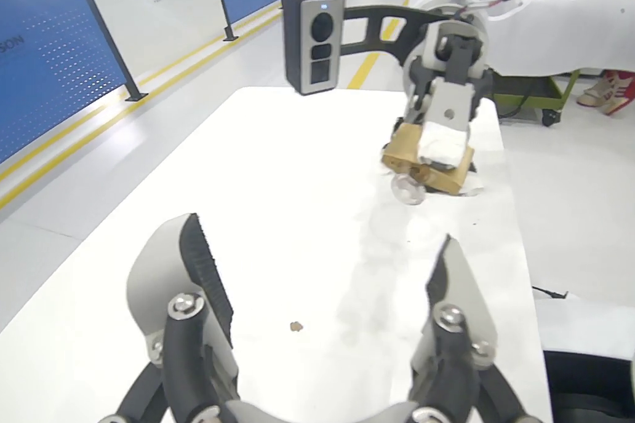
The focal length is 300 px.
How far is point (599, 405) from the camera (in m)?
0.51
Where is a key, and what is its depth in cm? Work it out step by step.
Location: (406, 187)
Endpoints: (392, 179), (422, 202)
Size in the image = sqrt((422 - 392)^2 + (202 - 179)^2) = 38 px
Real size: about 2.0 cm
Distance from the camera = focal length * real size / size in the image = 300 * 2.0 / 38 = 15.8 cm
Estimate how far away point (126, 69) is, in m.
2.10
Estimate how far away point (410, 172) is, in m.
0.15
